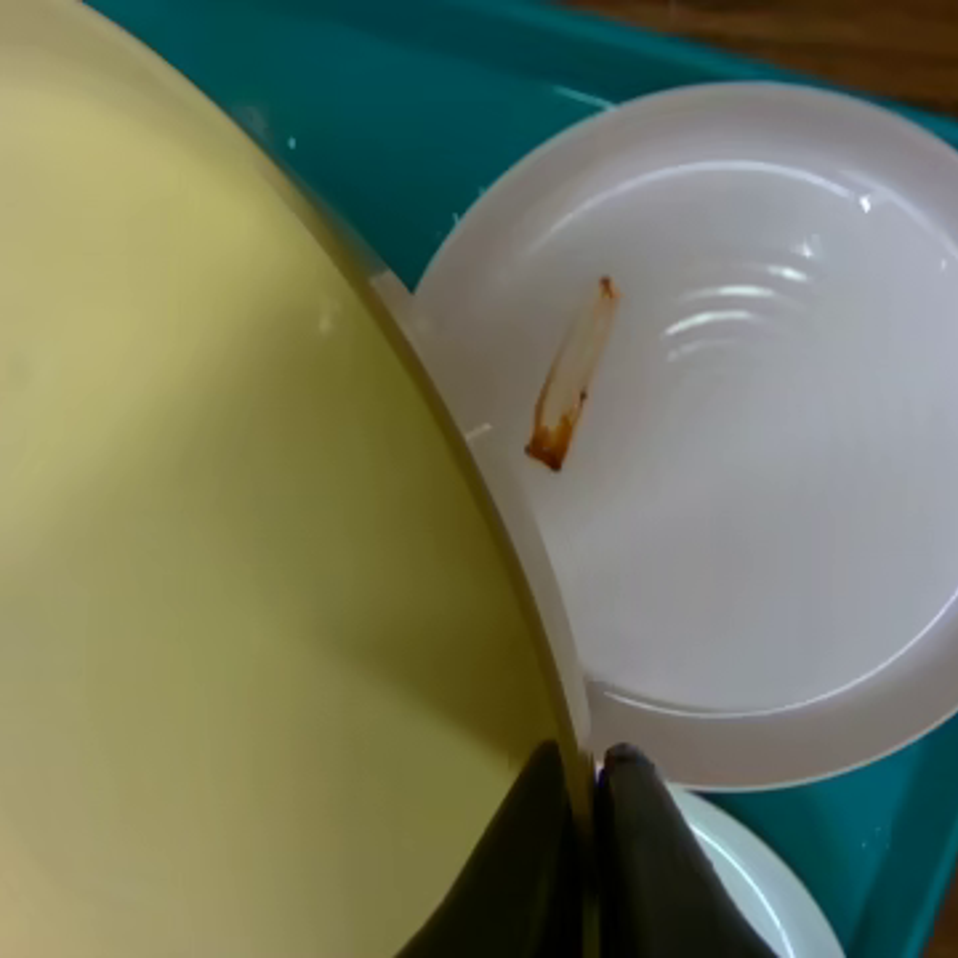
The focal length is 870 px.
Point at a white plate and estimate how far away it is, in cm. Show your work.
Position in the image: (810, 509)
Edges: (640, 99), (928, 728)
Span in pixels = √((928 - 640)² + (728 - 99)²) = 692 px
Physical span ≈ 18.5 cm
Distance from the camera = focal length × physical span / span in pixels = 870 × 18.5 / 692 = 23.3 cm
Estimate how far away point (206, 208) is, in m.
0.105
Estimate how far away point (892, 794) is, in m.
0.259
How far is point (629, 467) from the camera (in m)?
0.244
